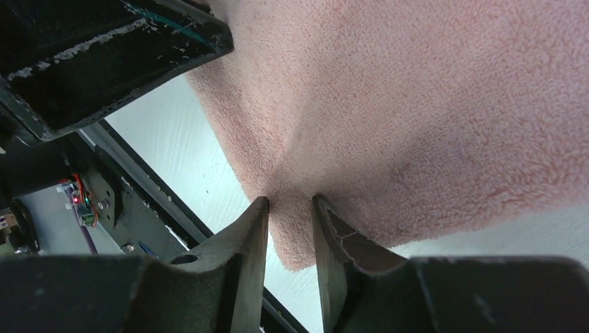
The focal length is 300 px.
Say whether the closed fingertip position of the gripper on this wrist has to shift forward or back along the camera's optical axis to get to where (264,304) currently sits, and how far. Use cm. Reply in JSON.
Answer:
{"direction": "forward", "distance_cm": 7.3}

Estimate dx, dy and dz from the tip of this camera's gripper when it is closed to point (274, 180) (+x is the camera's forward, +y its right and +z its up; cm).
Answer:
(1.4, -0.9, 1.0)

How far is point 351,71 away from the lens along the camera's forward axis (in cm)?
12.0

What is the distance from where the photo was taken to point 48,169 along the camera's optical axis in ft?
0.998

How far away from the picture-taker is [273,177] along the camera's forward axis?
0.536ft

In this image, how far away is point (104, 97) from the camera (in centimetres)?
11.3

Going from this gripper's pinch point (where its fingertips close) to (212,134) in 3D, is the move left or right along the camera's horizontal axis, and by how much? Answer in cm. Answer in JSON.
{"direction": "left", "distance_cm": 4.9}

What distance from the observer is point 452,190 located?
0.364ft

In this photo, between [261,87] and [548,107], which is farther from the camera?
[261,87]

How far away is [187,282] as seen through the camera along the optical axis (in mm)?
44

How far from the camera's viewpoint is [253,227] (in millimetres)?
100

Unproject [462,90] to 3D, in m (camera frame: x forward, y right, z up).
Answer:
(0.101, 0.057, 0.026)

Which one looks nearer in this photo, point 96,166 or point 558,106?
point 558,106

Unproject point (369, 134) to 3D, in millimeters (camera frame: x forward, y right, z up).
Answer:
(124, 31, 14)

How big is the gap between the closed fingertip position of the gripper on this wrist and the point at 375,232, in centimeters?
4.3

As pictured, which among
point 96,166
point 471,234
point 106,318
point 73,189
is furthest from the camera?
point 73,189

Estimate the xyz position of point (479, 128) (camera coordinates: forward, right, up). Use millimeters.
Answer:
(101, 63, 13)

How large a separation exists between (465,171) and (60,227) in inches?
23.95

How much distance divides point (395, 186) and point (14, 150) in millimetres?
345

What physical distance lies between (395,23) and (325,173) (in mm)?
69

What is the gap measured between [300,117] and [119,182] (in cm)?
23.1

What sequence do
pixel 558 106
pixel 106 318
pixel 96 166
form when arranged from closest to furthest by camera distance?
pixel 106 318 → pixel 558 106 → pixel 96 166

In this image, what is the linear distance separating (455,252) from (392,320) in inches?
3.90

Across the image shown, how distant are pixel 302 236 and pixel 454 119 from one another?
9.8 centimetres

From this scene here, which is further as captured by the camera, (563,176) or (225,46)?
(225,46)

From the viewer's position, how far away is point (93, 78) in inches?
4.32

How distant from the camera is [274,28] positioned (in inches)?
5.27
